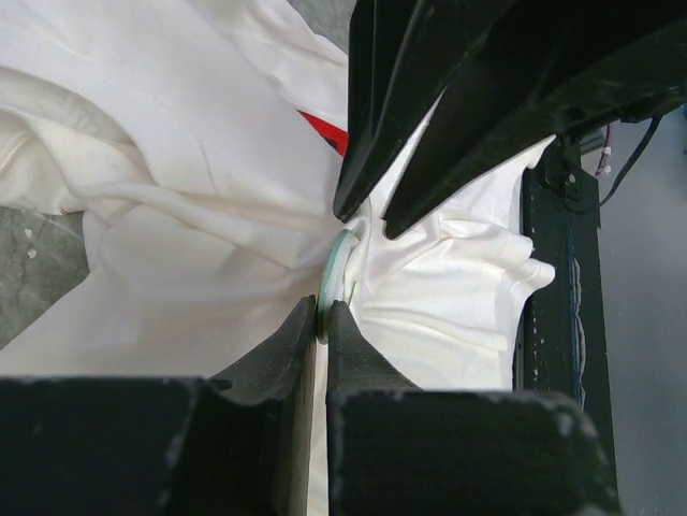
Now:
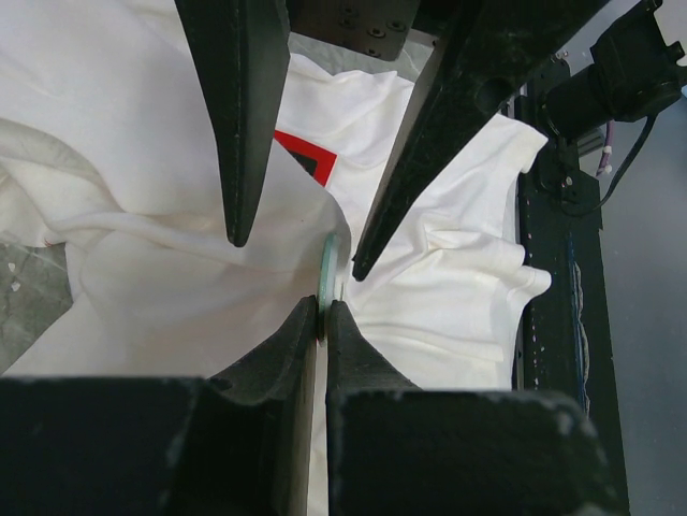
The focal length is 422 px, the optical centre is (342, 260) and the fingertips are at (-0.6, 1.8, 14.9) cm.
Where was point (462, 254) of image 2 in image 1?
[471, 244]
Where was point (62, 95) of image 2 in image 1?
[89, 53]
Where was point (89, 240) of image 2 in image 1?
[113, 211]
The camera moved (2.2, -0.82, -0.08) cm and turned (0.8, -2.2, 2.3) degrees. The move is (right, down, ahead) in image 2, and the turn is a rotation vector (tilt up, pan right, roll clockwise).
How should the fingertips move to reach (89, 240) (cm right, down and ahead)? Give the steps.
In image 1: (113, 211)
Lens distortion: small
With the camera's turn undone = (113, 211) rotated by (-0.8, 2.2, -2.3) degrees = (132, 227)
Shift in x = 132 - 89 = 43 px
Pixels from centre = 132 - 342 = -210 px
Depth = (focal length * move right - pixels from centre * move ahead) / shift = (422 * 2.2 - (-210) * (-0.08)) / 43 = (928.4 - 16.8) / 43 = 911.6 / 43 = 21.2 cm
Right of the camera = (x - centre x) * depth / focal length = (89 - 342) * 21.2 / 422 = -12.7 cm
Down from the camera = (y - centre y) * depth / focal length = (240 - 260) * 21.2 / 422 = -1.0 cm
Offset = (right, down, depth) - fingertips = (-12.7, -1.0, 21.2) - (-0.6, 1.8, 14.9) = (-12.1, -2.8, 6.3) cm
If I closed now, would that point be between the fingertips? no
